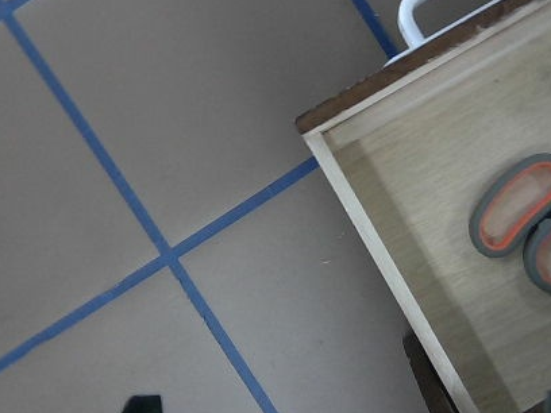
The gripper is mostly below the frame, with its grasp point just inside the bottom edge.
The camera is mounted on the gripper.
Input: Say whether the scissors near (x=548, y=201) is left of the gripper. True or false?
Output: False.
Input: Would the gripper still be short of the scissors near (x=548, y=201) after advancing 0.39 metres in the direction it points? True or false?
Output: False.
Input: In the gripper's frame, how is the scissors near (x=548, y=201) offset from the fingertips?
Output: 0.139 metres right, 0.022 metres up and 0.226 metres forward.
